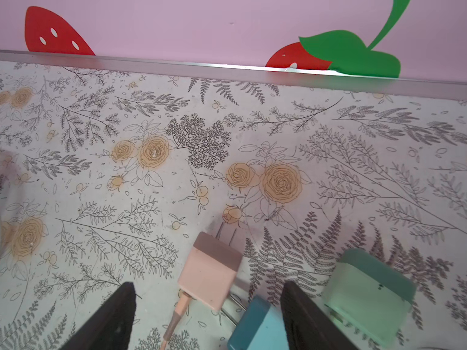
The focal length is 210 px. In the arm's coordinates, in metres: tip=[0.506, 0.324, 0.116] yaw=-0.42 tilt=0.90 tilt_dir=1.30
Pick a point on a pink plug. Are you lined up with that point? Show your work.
Pink plug: at (209, 273)
Spot straight below the gripper: (223, 286)
Offset right in the image ≈ -0.011 m
Offset up in the image ≈ 0.008 m
Image right, in the arm's axes = (cos(yaw), sin(yaw)) = (cos(-0.42), sin(-0.42)) = (0.913, -0.408)
Image up, in the arm's axes = (-sin(yaw), cos(yaw)) = (0.408, 0.913)
Move = offset right · image right + offset up · image up = -0.011 · (0.913, -0.408) + 0.008 · (0.408, 0.913) = (-0.007, 0.012) m
Target = tip + move = (0.506, 0.324) + (-0.007, 0.012) = (0.499, 0.336) m
Length of the move = √((-0.007)² + 0.012²) = 0.014 m
Lined up (within 0.02 m)? 0.014 < 0.02, so yes
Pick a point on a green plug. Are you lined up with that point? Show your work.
Green plug: at (369, 300)
Spot straight below the gripper: (223, 286)
Offset right in the image ≈ 0.099 m
Offset up in the image ≈ -0.008 m
Image right, in the arm's axes = (cos(yaw), sin(yaw)) = (cos(-0.42), sin(-0.42)) = (0.913, -0.408)
Image up, in the arm's axes = (-sin(yaw), cos(yaw)) = (0.408, 0.913)
Move = offset right · image right + offset up · image up = 0.099 · (0.913, -0.408) + (-0.008) · (0.408, 0.913) = (0.087, -0.048) m
Target = tip + move = (0.506, 0.324) + (0.087, -0.048) = (0.593, 0.276) m
Length of the move = √(0.087² + (-0.048)²) = 0.099 m
Lined up (within 0.02 m)? 0.099 ≥ 0.02, so no
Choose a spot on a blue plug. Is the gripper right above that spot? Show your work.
Blue plug: at (259, 332)
Spot straight below the gripper: (223, 286)
Offset right in the image ≈ 0.024 m
Offset up in the image ≈ -0.027 m
Image right, in the arm's axes = (cos(yaw), sin(yaw)) = (cos(-0.42), sin(-0.42)) = (0.913, -0.408)
Image up, in the arm's axes = (-sin(yaw), cos(yaw)) = (0.408, 0.913)
Move = offset right · image right + offset up · image up = 0.024 · (0.913, -0.408) + (-0.027) · (0.408, 0.913) = (0.011, -0.034) m
Target = tip + move = (0.506, 0.324) + (0.011, -0.034) = (0.517, 0.290) m
Length of the move = √(0.011² + (-0.034)²) = 0.036 m
Lined up (within 0.02 m)? 0.036 ≥ 0.02, so no
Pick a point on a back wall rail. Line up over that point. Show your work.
Back wall rail: at (235, 68)
Spot straight below the gripper: (223, 286)
Offset right in the image ≈ 0.023 m
Offset up in the image ≈ 0.248 m
Image right, in the arm's axes = (cos(yaw), sin(yaw)) = (cos(-0.42), sin(-0.42)) = (0.913, -0.408)
Image up, in the arm's axes = (-sin(yaw), cos(yaw)) = (0.408, 0.913)
Move = offset right · image right + offset up · image up = 0.023 · (0.913, -0.408) + 0.248 · (0.408, 0.913) = (0.122, 0.217) m
Target = tip + move = (0.506, 0.324) + (0.122, 0.217) = (0.628, 0.541) m
Length of the move = √(0.122² + 0.217²) = 0.249 m
Lined up before moving (within 0.02 m)? 0.249 ≥ 0.02, so no
